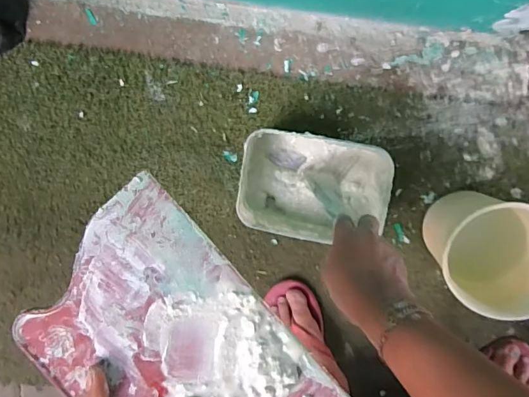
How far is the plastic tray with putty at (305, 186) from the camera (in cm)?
59.6
